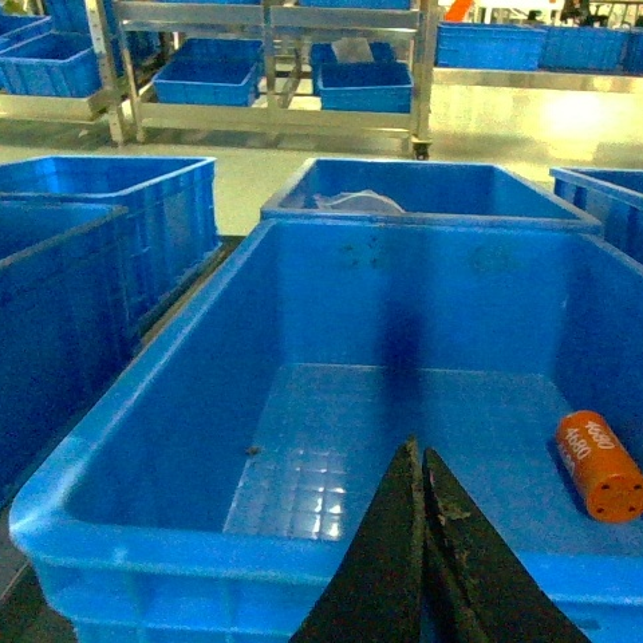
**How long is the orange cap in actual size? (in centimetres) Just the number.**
8.8

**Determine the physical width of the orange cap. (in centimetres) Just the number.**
4.4

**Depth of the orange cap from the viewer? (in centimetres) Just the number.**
38.0

